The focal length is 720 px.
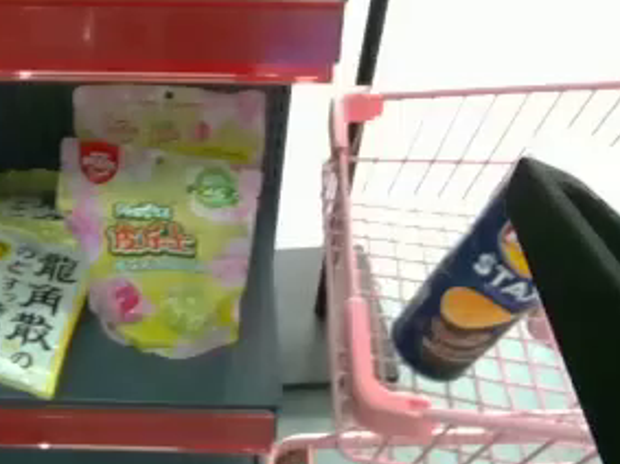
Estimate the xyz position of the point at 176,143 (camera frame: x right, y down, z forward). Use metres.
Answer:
(-0.123, -0.080, 0.636)

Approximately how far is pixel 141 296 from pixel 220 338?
0.09 metres

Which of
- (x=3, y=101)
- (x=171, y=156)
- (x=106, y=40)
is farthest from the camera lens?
(x=3, y=101)

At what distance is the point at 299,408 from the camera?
122.4 centimetres

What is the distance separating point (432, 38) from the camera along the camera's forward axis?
2.05m

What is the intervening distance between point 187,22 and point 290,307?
1.01m

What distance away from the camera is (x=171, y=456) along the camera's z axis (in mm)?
996

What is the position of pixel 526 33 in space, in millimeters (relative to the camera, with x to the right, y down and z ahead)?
(588, -556, 2124)

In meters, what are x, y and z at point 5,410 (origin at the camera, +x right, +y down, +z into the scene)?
(-0.273, 0.162, 0.608)

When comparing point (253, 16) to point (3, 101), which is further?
point (3, 101)

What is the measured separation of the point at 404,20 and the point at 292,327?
1139mm

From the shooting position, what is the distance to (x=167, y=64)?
0.34 m

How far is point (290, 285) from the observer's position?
1.34 m

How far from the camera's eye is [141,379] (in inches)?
25.36

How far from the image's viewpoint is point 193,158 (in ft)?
1.88

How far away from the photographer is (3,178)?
76.4 centimetres

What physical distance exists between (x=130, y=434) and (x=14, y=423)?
0.349 feet

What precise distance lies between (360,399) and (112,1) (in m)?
0.26

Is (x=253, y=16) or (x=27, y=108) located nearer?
(x=253, y=16)

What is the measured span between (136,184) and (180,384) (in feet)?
0.64

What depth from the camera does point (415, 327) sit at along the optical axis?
56.4 cm

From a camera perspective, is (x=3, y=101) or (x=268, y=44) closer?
(x=268, y=44)

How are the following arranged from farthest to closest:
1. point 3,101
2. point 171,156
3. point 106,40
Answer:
point 3,101, point 171,156, point 106,40
